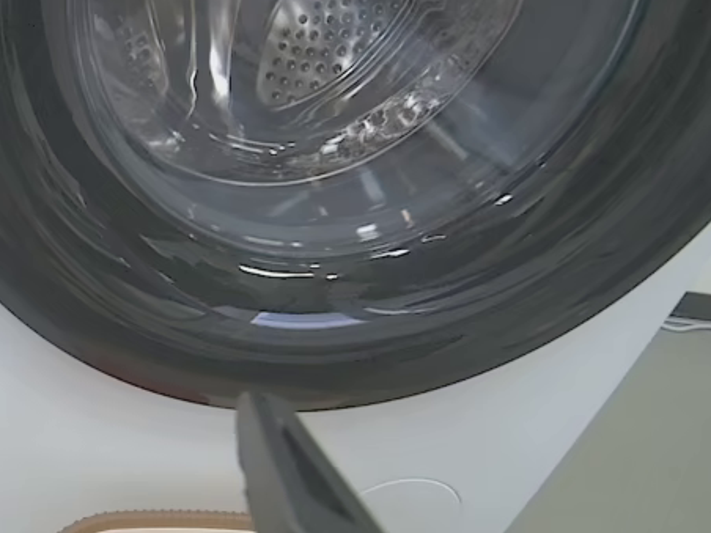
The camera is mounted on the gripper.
The real-world distance between point x=356, y=5 and point x=444, y=395 is approximately 305 millimetres.
The 3D distance between point x=79, y=286 and point x=483, y=187 comes to 269 millimetres.
The 3D distance between point x=243, y=228 and point x=521, y=74 comes to 189 millimetres.
Along the viewing axis, point x=521, y=74 lies beyond point x=79, y=286 by 71 millimetres.
Relative to the camera, point x=445, y=216 sits at a depth of 561 millimetres.
The depth of point x=444, y=395 is 649 millimetres.
The distance from the camera to point x=356, y=5 is 493 millimetres.
The depth at point x=483, y=187 is 561 millimetres.
